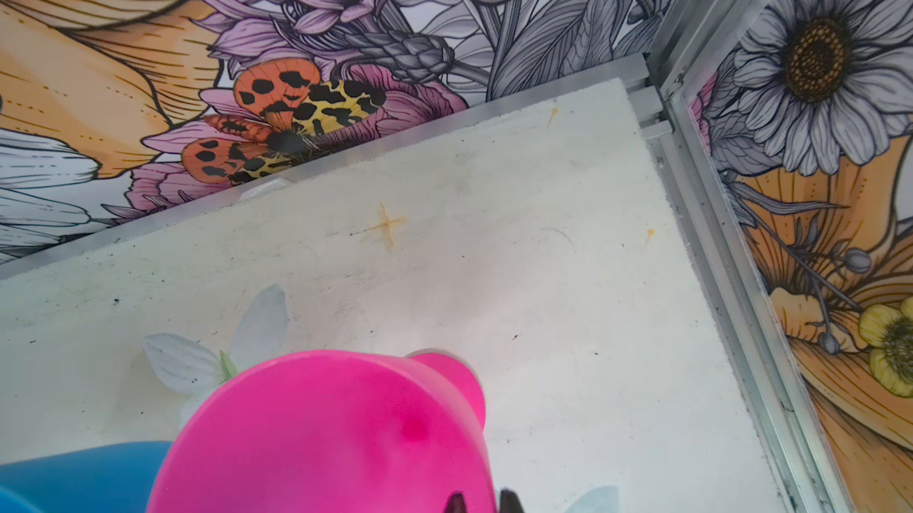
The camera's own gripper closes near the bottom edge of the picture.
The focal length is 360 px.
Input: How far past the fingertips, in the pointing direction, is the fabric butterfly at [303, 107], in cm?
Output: 20.7 cm
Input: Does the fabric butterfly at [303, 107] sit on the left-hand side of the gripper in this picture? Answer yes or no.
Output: Yes
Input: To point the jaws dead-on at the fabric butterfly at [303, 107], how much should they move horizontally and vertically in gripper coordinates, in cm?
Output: 12.2 cm left, 8.8 cm up
